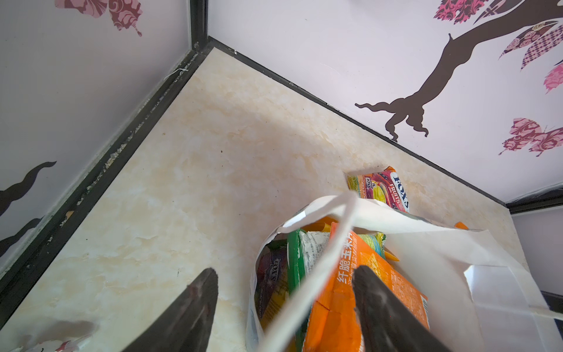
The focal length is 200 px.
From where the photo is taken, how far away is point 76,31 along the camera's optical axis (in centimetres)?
24.6

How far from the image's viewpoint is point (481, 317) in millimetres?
184

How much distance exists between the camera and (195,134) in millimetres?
391

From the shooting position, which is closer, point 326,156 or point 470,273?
point 470,273

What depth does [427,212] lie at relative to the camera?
1.795 ft

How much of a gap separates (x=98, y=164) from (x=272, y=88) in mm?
394

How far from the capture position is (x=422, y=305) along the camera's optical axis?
21.4 cm

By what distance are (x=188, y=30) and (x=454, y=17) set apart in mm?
581

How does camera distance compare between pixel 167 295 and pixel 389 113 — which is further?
pixel 389 113

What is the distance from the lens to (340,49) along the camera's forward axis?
48.0 centimetres

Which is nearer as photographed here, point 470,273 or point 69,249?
point 470,273

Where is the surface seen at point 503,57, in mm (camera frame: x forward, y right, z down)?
(423, 472, -221)

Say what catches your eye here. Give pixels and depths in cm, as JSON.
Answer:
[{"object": "paper bag", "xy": [441, 267], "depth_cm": 21.5}]

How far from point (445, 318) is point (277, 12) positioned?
56.7 centimetres

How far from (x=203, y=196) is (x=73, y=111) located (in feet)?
0.698

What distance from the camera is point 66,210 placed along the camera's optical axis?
0.314 meters

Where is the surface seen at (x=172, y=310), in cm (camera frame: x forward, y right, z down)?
(6.6, -3.8, 4.5)

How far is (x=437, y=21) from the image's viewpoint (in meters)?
0.400
